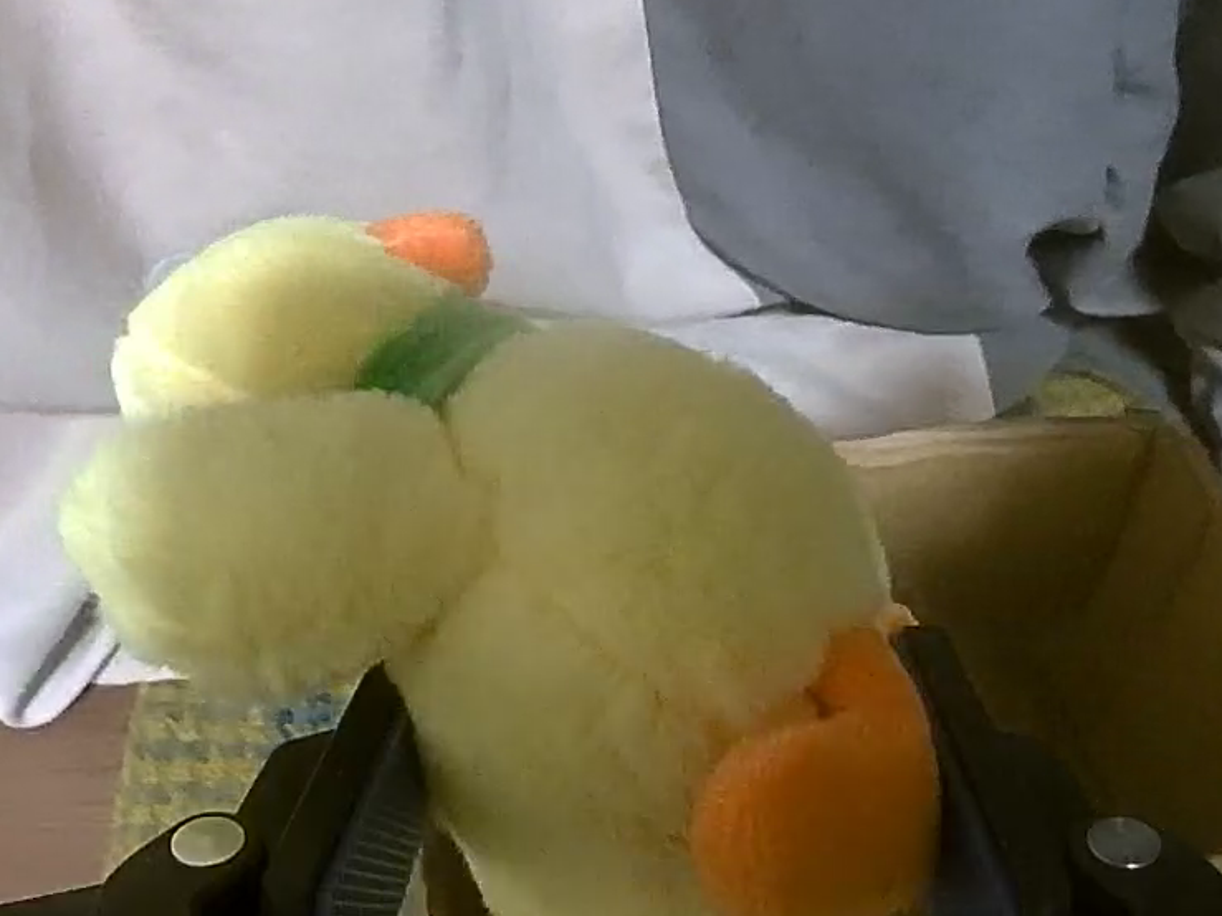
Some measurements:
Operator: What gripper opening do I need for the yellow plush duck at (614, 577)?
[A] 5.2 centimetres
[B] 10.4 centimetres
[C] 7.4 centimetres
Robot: [A]
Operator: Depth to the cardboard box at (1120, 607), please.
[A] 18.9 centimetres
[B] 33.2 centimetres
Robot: [B]
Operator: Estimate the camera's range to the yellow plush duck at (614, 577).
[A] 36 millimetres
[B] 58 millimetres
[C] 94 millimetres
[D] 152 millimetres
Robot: [C]
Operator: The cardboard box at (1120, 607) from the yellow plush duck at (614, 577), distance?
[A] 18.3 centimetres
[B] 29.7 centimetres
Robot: [B]
